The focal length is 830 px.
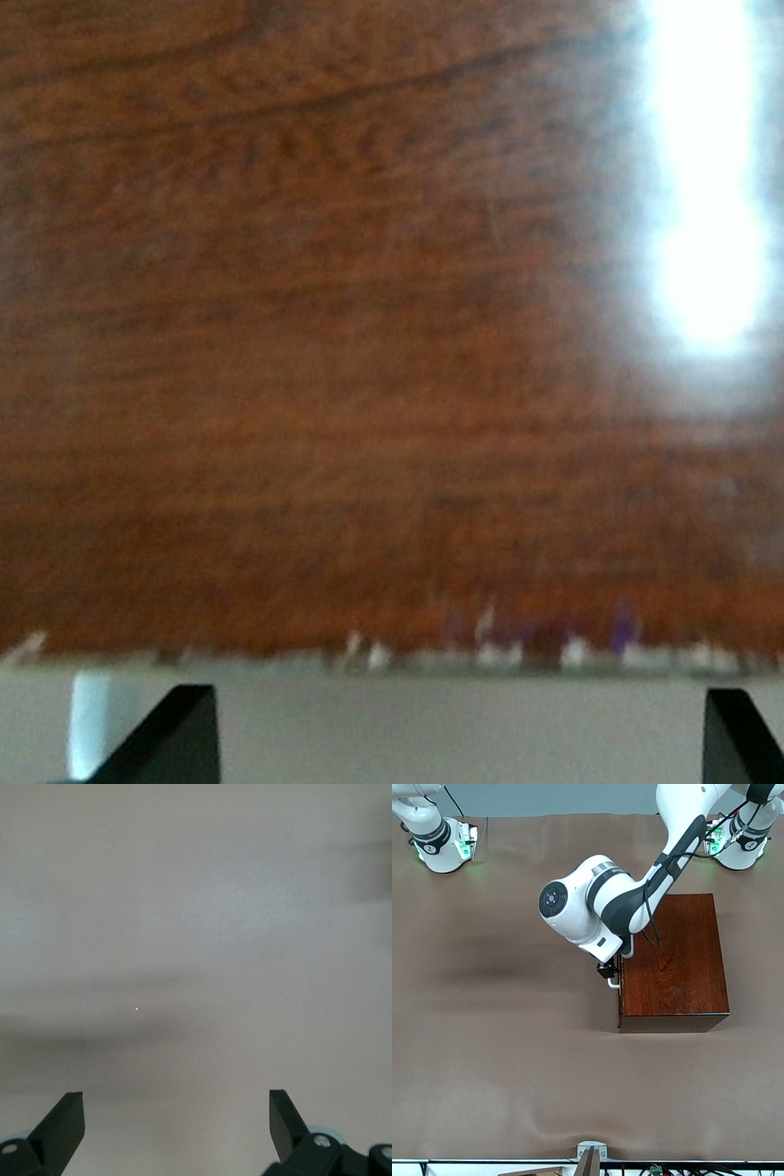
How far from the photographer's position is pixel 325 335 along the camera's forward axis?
0.114 metres

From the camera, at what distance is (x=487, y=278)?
0.111 meters

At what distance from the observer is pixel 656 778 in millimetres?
276

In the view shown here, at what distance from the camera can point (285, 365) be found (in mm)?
114

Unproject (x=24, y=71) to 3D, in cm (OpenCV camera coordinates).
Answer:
(-5.6, -5.0, 13.9)

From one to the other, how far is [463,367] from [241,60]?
6.0 cm

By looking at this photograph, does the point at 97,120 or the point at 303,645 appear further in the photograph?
the point at 97,120

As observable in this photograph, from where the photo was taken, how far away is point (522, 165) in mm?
114

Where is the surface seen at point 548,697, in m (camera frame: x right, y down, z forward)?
(0.057, 0.112, 0.293)

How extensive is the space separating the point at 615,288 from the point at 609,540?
0.033 metres

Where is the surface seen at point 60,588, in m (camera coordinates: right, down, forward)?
(-0.042, 0.026, 0.112)

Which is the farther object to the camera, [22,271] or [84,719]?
[84,719]

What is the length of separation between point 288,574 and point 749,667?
0.188 ft

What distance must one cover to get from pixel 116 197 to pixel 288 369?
39 mm

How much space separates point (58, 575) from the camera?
0.113 m

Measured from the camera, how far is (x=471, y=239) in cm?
11.3

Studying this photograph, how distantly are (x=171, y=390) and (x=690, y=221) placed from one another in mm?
73

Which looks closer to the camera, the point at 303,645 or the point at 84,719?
the point at 303,645

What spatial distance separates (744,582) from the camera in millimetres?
93

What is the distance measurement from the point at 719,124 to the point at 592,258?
0.026 metres

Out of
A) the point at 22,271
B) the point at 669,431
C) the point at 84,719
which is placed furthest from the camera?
the point at 84,719

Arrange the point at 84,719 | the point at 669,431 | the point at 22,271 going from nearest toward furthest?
the point at 669,431 → the point at 22,271 → the point at 84,719

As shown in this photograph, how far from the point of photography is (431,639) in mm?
100
